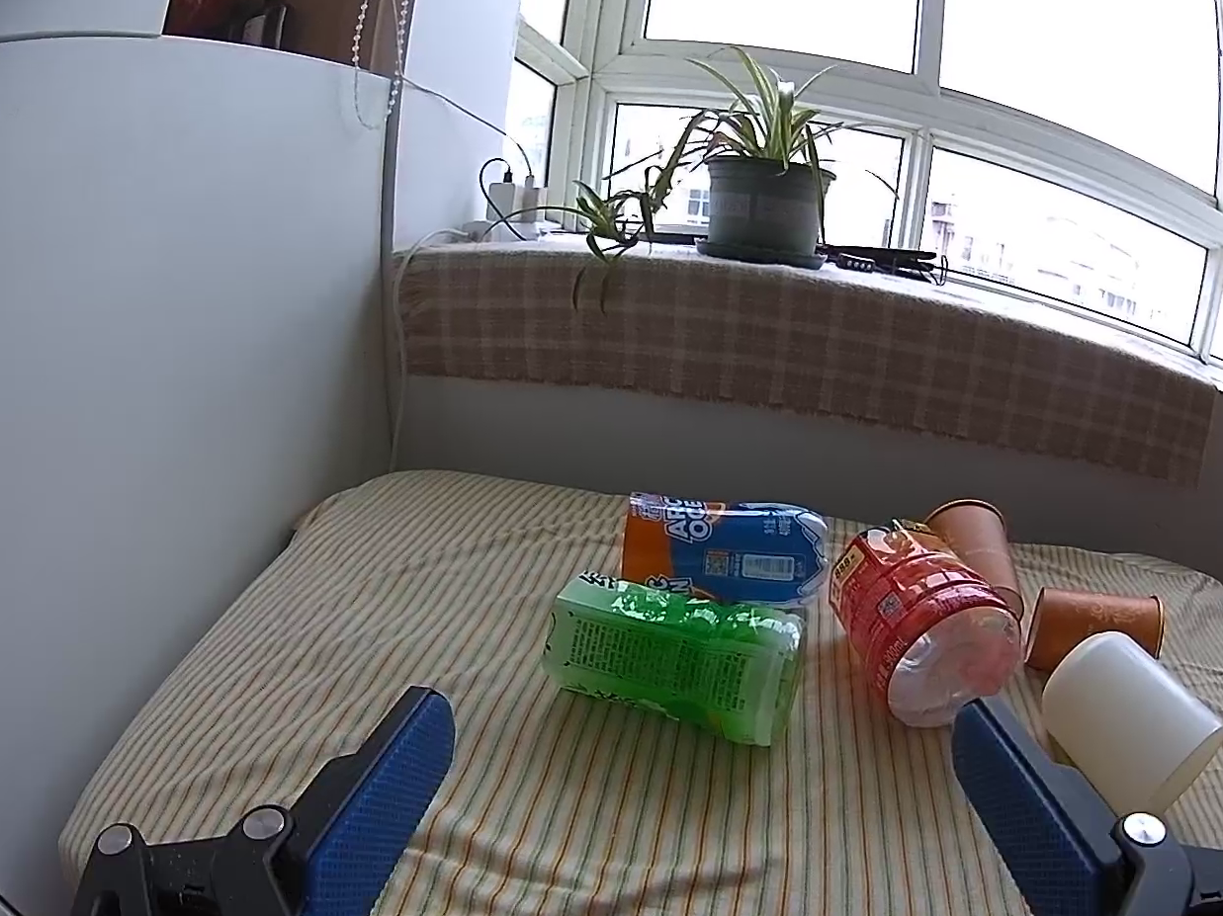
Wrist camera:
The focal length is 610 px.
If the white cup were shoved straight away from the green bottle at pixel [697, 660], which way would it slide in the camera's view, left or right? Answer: right
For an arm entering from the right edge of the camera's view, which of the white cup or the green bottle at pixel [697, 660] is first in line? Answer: the white cup
